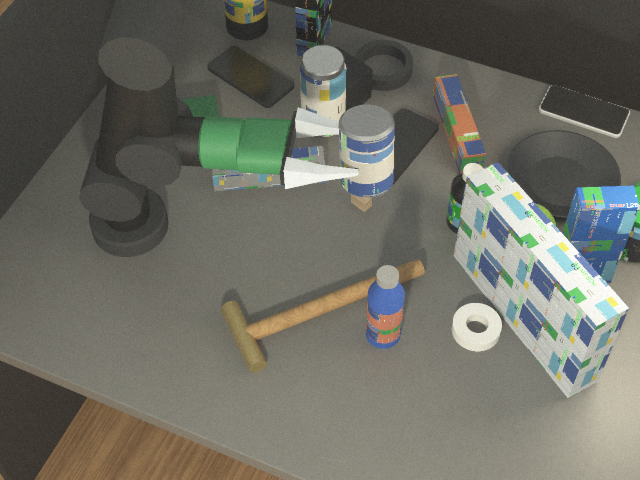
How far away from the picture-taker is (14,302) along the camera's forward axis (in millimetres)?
1563

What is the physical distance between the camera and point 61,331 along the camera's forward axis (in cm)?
153.3

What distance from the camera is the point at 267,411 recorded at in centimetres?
145.5

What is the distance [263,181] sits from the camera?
5.496 feet

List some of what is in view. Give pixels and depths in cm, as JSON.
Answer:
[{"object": "box", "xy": [601, 225], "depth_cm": 145.7}]

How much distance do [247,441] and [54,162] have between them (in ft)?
1.961

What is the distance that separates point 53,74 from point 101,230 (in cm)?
26.8

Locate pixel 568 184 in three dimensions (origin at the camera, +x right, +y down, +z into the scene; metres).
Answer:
(0.396, -0.088, 1.682)

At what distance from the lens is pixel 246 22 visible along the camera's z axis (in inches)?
72.97

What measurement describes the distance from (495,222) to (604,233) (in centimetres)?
16.4

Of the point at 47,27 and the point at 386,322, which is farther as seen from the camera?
the point at 47,27

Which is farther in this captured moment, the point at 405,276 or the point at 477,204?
the point at 405,276

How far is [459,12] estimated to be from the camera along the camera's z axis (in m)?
2.201

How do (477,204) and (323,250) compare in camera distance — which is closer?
(477,204)

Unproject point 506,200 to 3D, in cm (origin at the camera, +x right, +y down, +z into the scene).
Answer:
(25.2, -5.3, 142.5)

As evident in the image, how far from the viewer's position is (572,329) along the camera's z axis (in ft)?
4.482

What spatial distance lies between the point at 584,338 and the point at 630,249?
277 mm

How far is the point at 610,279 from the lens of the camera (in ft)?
5.142
